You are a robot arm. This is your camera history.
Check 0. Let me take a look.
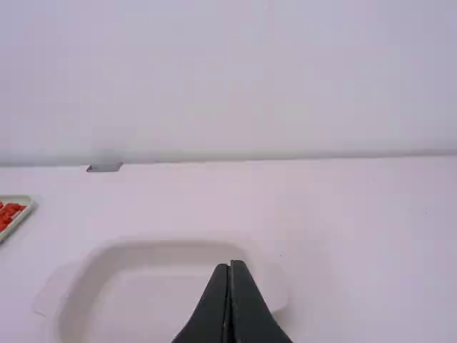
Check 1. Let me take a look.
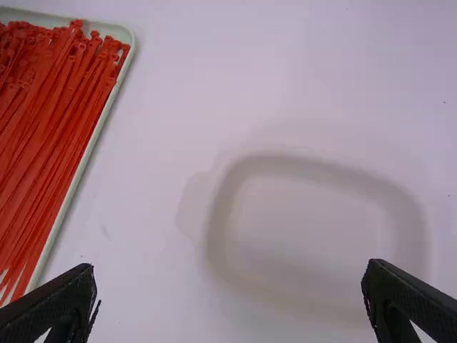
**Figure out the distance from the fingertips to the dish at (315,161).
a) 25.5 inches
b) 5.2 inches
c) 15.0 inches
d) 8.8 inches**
d

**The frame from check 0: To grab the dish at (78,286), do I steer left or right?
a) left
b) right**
a

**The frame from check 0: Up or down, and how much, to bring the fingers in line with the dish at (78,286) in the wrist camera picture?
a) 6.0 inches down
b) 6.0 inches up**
a

